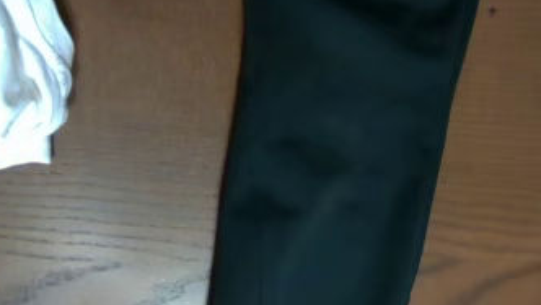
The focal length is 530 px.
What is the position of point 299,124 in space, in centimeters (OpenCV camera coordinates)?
(1.6, -1.7, 32.9)

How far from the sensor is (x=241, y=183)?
0.325 metres

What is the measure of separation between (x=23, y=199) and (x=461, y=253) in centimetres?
28.8

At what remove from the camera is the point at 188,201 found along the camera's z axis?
1.064ft

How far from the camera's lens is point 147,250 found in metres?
0.322

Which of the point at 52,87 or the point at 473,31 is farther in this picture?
the point at 473,31

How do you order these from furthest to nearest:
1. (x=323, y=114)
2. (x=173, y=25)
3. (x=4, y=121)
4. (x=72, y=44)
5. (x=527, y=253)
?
(x=527, y=253) > (x=323, y=114) > (x=173, y=25) > (x=72, y=44) > (x=4, y=121)

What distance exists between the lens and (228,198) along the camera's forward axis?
0.326 meters

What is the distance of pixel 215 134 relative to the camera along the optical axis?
1.059 feet

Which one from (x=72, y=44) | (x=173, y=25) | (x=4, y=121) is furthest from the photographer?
(x=173, y=25)

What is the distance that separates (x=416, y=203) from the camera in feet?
1.166

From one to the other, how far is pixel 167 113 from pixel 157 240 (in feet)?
0.260

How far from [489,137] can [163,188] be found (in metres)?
0.216

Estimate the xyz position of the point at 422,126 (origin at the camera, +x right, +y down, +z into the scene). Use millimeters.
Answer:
(95, -16, 349)

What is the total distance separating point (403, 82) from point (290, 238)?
120 mm

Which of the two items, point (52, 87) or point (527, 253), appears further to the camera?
point (527, 253)

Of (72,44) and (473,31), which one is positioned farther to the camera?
(473,31)

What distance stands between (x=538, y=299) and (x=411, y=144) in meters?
0.153

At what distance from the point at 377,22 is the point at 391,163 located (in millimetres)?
89

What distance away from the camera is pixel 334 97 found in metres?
0.331

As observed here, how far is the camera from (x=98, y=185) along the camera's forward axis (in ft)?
1.015

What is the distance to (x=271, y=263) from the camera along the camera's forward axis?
33.8 cm

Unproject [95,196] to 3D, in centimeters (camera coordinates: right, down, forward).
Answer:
(-10.6, 2.7, 31.0)
